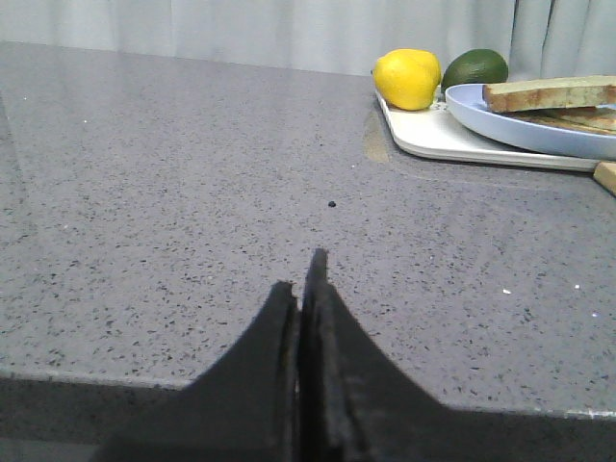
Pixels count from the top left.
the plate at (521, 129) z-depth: 41.8 centimeters.
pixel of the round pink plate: Not in frame.
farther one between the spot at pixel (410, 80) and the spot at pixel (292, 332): The spot at pixel (410, 80).
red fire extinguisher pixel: Red fire extinguisher not found.
